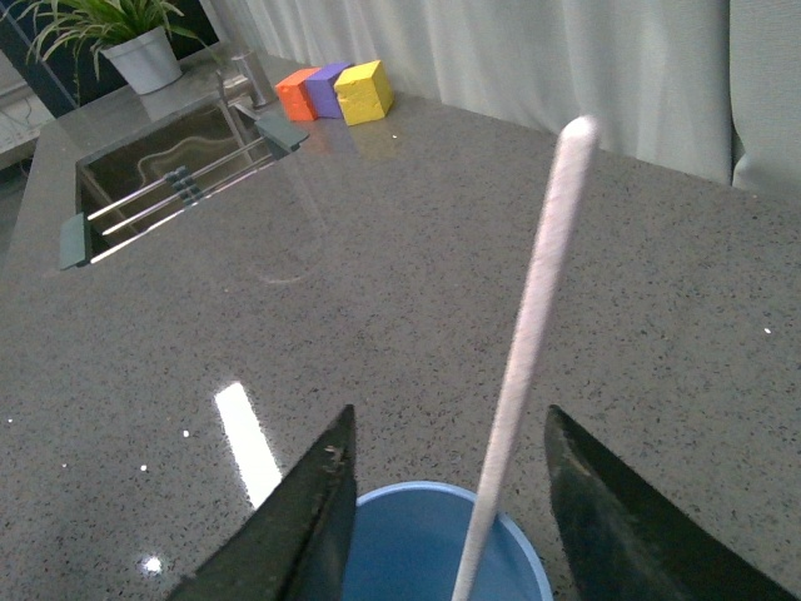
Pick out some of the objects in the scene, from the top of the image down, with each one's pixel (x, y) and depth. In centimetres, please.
1. green potted plant: [133, 35]; 125.1 cm
2. metal faucet: [252, 79]; 86.8 cm
3. white curtain: [666, 82]; 37.5 cm
4. purple block: [319, 85]; 71.7 cm
5. orange block: [292, 92]; 75.2 cm
6. yellow block: [364, 93]; 67.0 cm
7. white stick: [577, 143]; 7.1 cm

